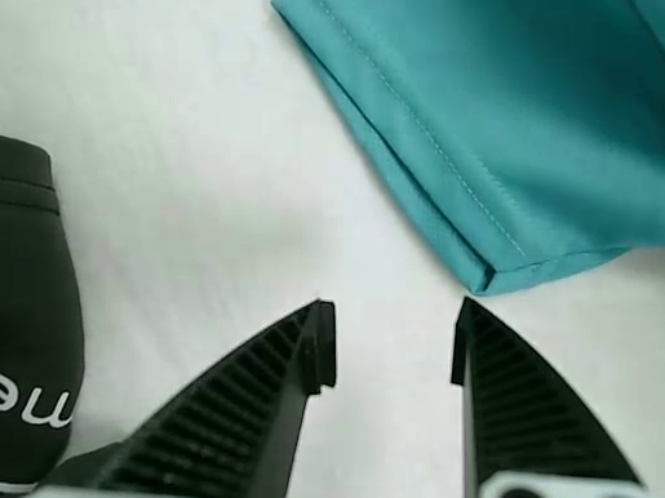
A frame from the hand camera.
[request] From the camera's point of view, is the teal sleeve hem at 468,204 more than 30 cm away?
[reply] No.
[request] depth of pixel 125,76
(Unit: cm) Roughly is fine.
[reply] Roughly 19 cm.
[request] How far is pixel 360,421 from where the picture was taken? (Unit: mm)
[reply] Looks like 190 mm.
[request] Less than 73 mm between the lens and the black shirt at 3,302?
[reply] No.
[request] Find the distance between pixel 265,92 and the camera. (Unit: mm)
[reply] Depth: 179 mm.
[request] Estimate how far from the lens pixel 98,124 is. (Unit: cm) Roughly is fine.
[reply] It's roughly 19 cm from the lens.
